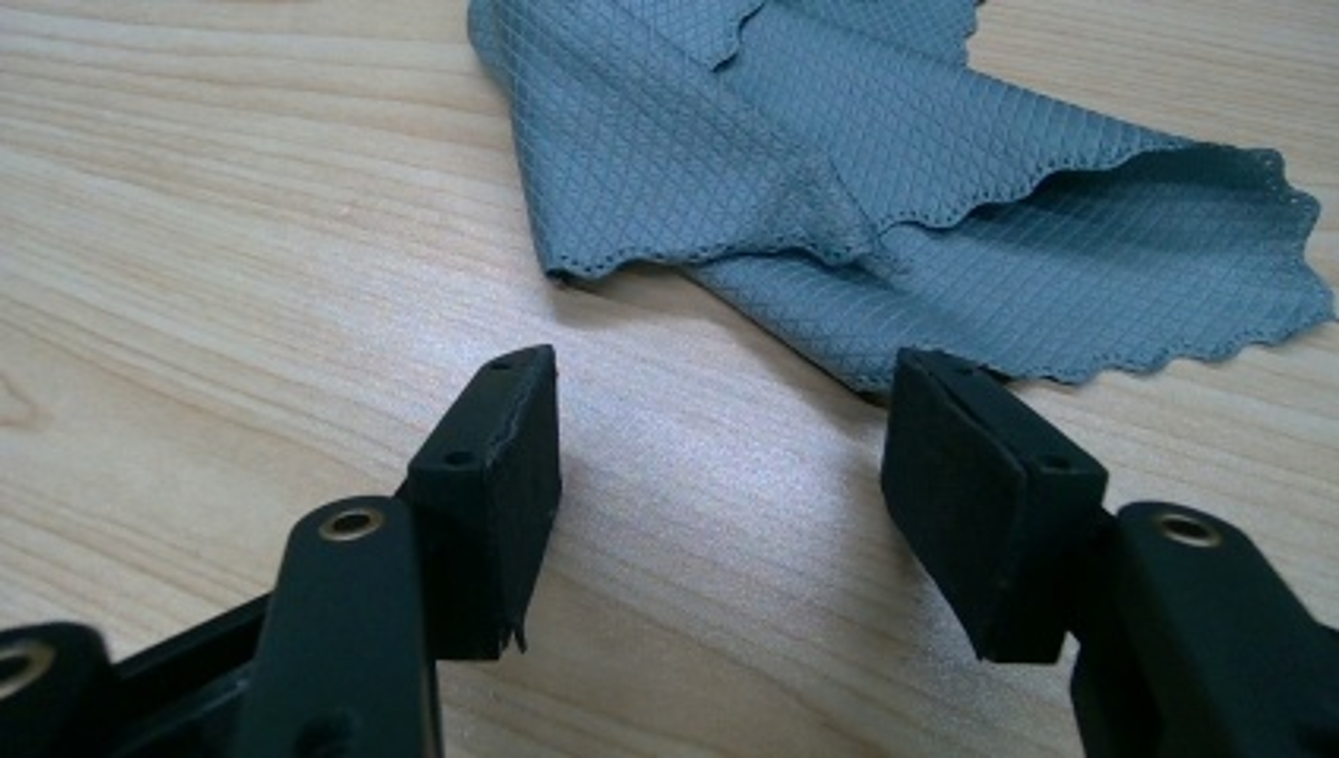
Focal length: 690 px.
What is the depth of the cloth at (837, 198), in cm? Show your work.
True size ≈ 14.7 cm
Edges: (525, 198), (1312, 198)
Size in the image = 1312 - 525 = 787 px
Distance = focal length · true size / size in the image = 690 · 14.7 / 787 = 12.9 cm
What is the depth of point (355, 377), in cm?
11.7
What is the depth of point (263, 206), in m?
0.136
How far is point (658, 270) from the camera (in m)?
0.129
